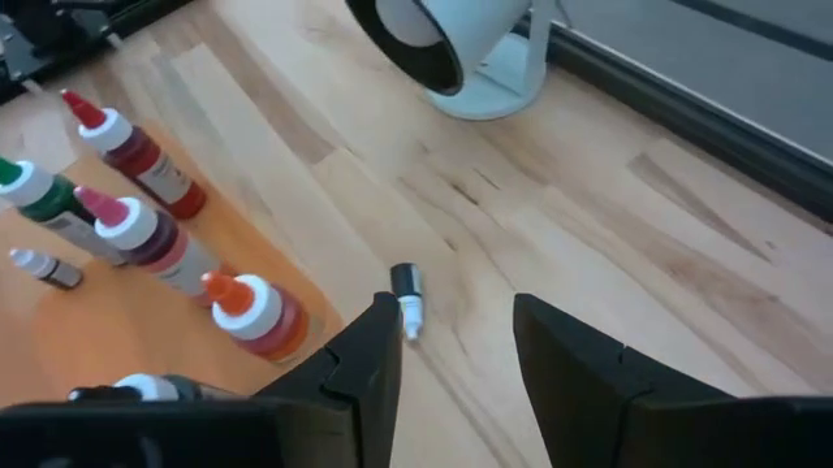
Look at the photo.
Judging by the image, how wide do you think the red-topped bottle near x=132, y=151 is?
3.0cm
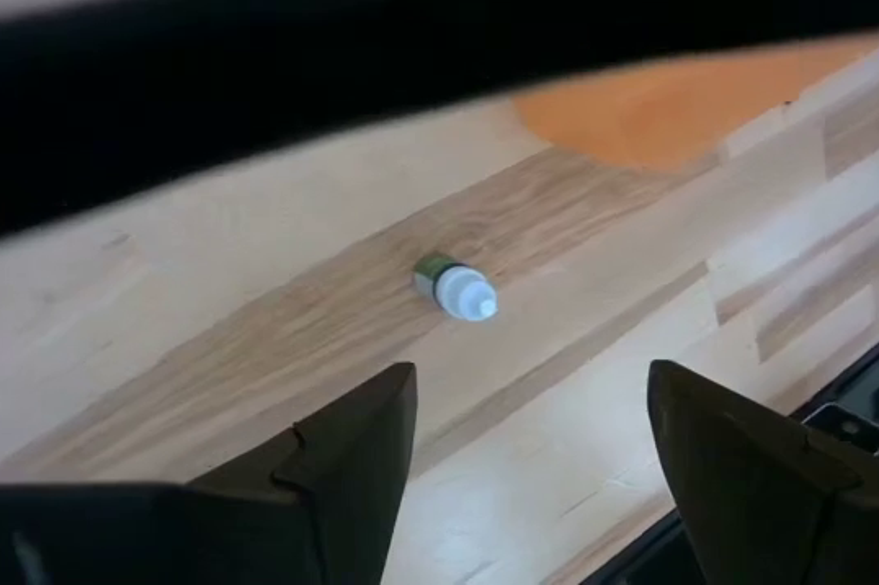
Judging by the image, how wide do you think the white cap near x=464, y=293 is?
1.6cm
